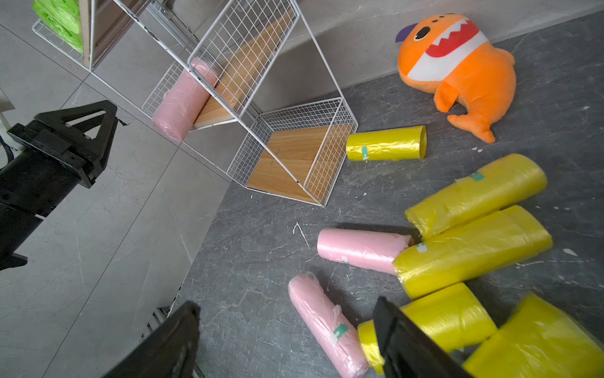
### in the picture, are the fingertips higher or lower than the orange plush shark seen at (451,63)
The fingertips are lower in the picture.

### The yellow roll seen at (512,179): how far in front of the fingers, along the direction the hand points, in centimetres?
15.7 centimetres more.

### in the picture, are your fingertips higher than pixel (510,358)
Yes.

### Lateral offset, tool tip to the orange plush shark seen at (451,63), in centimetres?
24.4 centimetres right to line up with the orange plush shark seen at (451,63).

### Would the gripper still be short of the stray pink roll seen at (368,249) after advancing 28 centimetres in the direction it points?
no

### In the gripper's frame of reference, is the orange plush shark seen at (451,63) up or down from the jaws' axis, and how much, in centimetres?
In the gripper frame, the vertical correction needed to align with the orange plush shark seen at (451,63) is 10.4 centimetres up.

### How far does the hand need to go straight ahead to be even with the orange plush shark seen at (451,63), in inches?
Estimated 12.2 inches.

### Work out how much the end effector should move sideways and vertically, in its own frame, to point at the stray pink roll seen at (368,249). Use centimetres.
In the gripper frame, pointing the fingers straight at the stray pink roll seen at (368,249) calls for a shift of 10.9 centimetres right and 12.0 centimetres down.

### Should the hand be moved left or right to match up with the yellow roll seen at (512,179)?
Should be right.

